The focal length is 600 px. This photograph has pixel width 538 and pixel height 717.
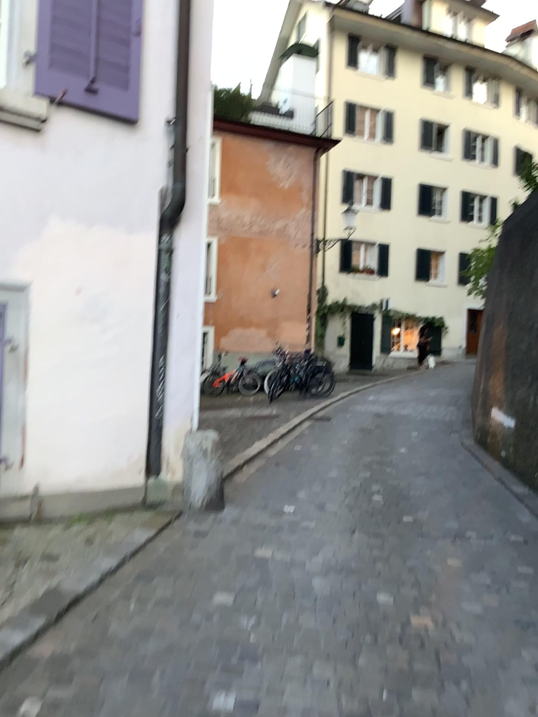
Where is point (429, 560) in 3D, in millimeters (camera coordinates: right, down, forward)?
(961, 1253, 3574)

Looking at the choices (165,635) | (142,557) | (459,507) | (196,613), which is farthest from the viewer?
(459,507)

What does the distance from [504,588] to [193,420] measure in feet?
7.47

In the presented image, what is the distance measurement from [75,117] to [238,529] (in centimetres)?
285

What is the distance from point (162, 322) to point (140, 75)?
1682 millimetres

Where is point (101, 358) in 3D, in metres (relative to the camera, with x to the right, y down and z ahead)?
(-1.09, 0.05, 3.92)

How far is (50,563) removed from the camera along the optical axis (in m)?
3.10

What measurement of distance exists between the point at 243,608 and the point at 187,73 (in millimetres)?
3565

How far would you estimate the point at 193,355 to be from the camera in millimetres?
4316

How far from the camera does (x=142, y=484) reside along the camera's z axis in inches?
161

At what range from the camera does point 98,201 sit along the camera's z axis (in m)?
3.91

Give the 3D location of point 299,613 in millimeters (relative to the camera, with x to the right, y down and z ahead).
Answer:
(149, 1228, 2793)

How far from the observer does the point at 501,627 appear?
110 inches

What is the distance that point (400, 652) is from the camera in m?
2.49

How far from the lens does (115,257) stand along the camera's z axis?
398cm

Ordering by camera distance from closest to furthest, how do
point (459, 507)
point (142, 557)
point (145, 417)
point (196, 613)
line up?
1. point (196, 613)
2. point (142, 557)
3. point (145, 417)
4. point (459, 507)

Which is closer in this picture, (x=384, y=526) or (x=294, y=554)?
(x=294, y=554)

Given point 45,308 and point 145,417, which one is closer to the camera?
point 45,308

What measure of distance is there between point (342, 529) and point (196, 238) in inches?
90.0

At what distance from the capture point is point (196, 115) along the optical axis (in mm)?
4348

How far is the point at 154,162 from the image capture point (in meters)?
4.16

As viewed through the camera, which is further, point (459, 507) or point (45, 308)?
point (459, 507)

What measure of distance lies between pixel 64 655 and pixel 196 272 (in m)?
2.69
